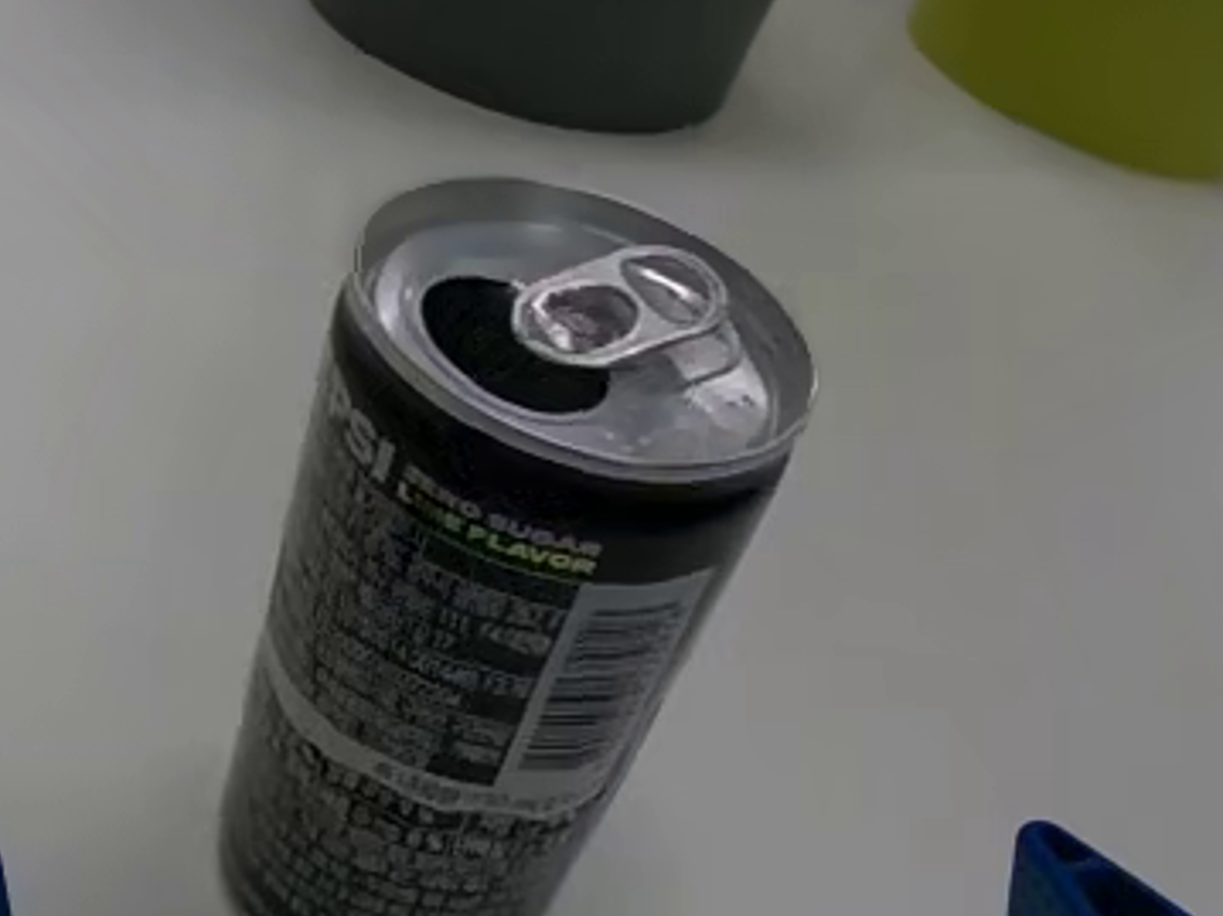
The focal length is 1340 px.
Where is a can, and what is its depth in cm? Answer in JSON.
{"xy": [519, 471], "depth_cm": 13.1}
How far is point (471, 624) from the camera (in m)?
0.143
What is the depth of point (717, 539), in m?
0.142
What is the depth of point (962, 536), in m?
0.324
